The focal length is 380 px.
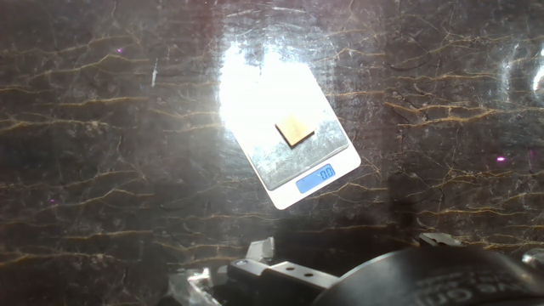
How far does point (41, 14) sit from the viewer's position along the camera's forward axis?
423 mm

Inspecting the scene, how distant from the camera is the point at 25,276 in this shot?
42.9 centimetres

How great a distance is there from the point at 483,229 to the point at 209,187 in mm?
303

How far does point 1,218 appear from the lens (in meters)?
0.427

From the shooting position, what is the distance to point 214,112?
0.422m

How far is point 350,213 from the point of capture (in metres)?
0.423

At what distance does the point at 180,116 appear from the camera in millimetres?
423

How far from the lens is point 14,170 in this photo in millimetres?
426

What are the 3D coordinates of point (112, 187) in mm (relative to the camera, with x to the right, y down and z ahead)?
(-182, 35, 425)

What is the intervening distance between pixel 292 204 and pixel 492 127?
0.764 ft

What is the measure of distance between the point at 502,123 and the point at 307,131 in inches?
8.42

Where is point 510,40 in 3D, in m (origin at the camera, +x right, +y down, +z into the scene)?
(0.252, -0.125, 0.418)

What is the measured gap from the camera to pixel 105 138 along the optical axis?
16.70 inches

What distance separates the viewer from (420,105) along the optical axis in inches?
16.56

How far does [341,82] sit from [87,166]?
293 mm

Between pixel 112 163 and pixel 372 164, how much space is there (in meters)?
0.286

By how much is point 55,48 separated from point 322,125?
0.996ft

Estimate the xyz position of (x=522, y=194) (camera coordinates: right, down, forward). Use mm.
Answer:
(267, 42, 421)
